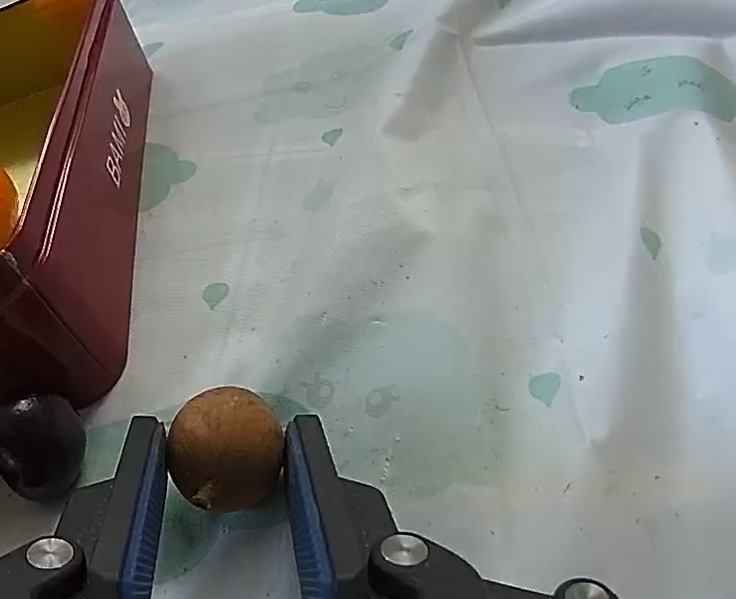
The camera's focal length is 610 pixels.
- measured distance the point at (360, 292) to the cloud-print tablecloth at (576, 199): 0.066m.
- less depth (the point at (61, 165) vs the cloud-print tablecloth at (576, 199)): The point at (61, 165).
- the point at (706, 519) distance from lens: 0.105m.
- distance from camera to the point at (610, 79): 0.195m.
